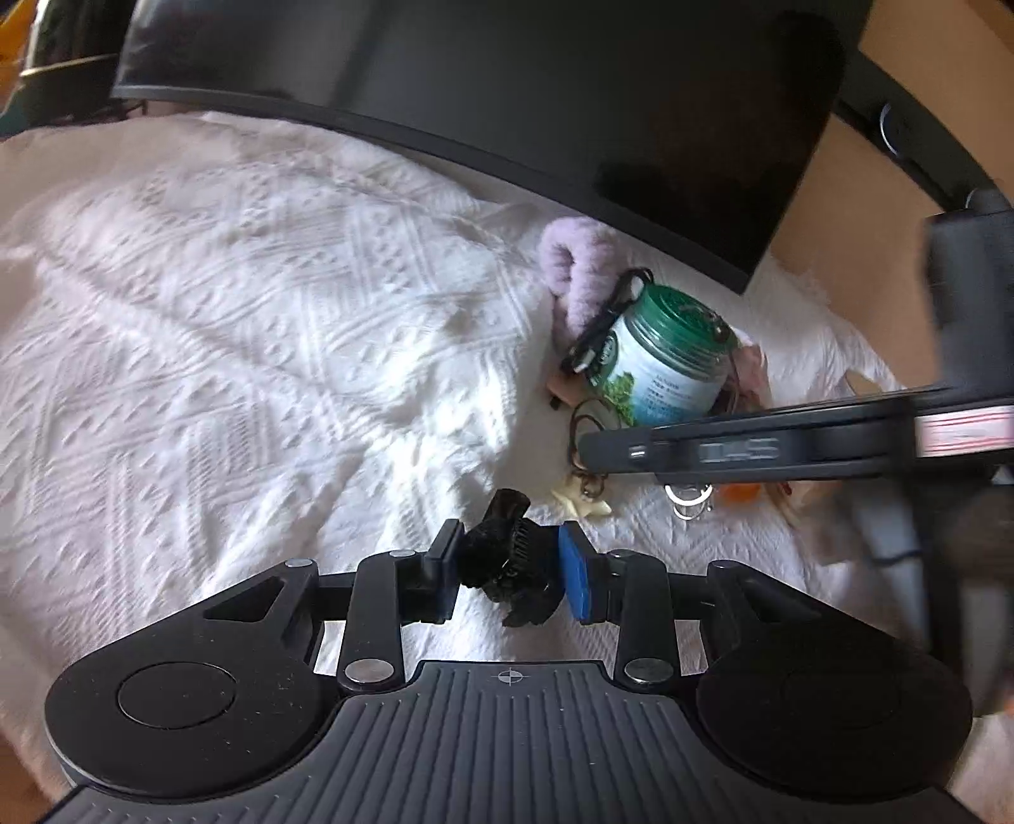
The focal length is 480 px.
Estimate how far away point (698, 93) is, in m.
0.273
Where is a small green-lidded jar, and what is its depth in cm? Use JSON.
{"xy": [660, 367], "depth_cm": 25.6}
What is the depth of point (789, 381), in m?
0.415
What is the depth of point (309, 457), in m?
0.187
